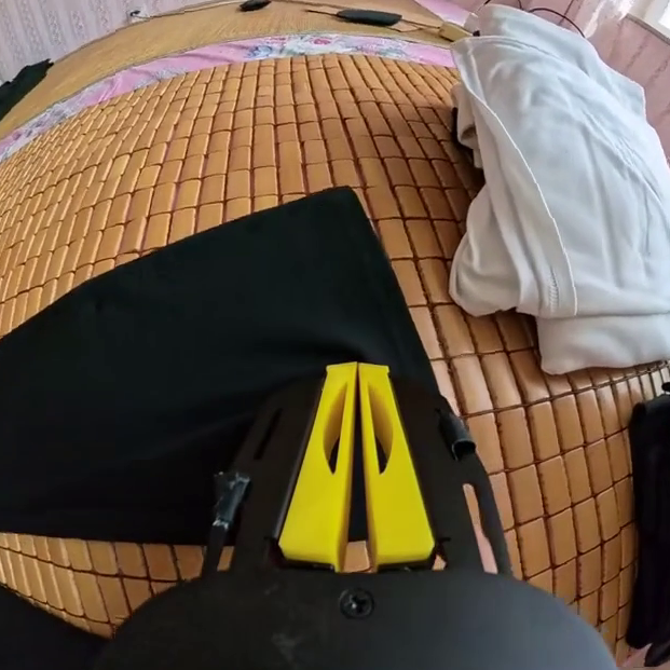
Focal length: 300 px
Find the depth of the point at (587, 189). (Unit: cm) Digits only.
14.9

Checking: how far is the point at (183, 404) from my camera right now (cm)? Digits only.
16.6

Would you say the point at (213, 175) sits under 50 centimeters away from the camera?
Yes

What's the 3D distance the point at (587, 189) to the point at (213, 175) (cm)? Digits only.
30.1

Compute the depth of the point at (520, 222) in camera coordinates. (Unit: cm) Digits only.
16.7

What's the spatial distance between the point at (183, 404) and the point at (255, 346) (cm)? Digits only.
5.5

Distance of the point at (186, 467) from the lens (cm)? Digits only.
15.2

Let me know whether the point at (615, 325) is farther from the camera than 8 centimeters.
Yes

